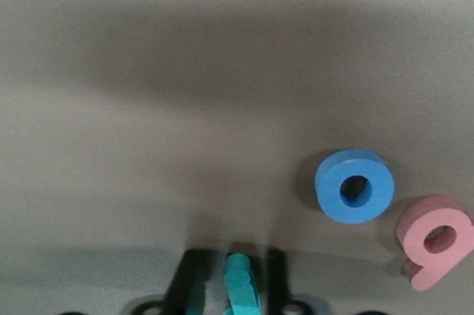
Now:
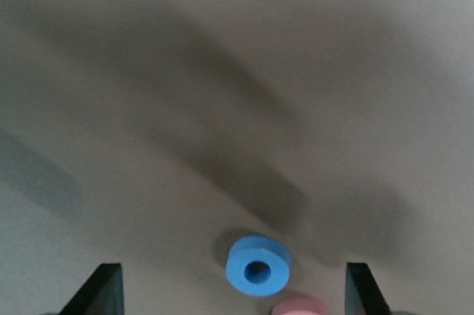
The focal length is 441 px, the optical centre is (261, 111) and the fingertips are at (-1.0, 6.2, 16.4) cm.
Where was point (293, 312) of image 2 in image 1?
[418, 221]
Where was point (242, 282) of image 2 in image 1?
[345, 212]
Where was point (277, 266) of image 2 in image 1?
[374, 172]
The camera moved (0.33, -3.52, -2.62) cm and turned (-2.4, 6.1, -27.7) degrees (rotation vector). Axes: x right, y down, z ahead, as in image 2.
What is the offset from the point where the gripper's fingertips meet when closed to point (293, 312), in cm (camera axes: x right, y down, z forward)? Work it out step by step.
Match in image 1: (418, 221)
Lens distortion: small
Without the rotation = (418, 221) rotated by (2.4, -6.1, 27.7) degrees = (306, 247)
Parallax in y = 247 − 312 = -65 px
Pixels from centre = 247 − 111 = 136 px
Depth = (focal length × move down − pixels from centre × move ahead) / parallax = (441 × (-3.52) − 136 × (-2.62)) / (-65) = (-1552.32 − (-356.32)) / (-65) = -1196 / (-65) = 18.4 cm
Right of the camera = (x − centre x) × depth / focal length = (293 − 261) × 18.4 / 441 = 1.3 cm
Down from the camera = (y − centre y) × depth / focal length = (312 − 111) × 18.4 / 441 = 8.4 cm
Offset = (right, down, depth) − fingertips = (1.3, 8.4, 18.4) − (-1.0, 6.2, 16.4) = (2.3, 2.2, 2.0) cm
If I closed now, would that point be between the fingertips? no
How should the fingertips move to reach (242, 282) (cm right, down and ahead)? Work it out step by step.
Match in image 1: (345, 212)
Lens distortion: small
Without the rotation = (345, 212) rotated by (2.4, -6.1, 27.7) degrees = (247, 208)
Parallax in y = 208 − 282 = -74 px
Pixels from centre = 208 − 111 = 97 px
Depth = (focal length × move down − pixels from centre × move ahead) / parallax = (441 × (-3.52) − 97 × (-2.62)) / (-74) = (-1552.32 − (-254.14)) / (-74) = -1298.18 / (-74) = 17.5 cm
Right of the camera = (x − centre x) × depth / focal length = (242 − 261) × 17.5 / 441 = -0.8 cm
Down from the camera = (y − centre y) × depth / focal length = (282 − 111) × 17.5 / 441 = 6.8 cm
Offset = (right, down, depth) − fingertips = (-0.8, 6.8, 17.5) − (-1.0, 6.2, 16.4) = (0.2, 0.6, 1.1) cm
If I closed now, would that point be between the fingertips? maybe
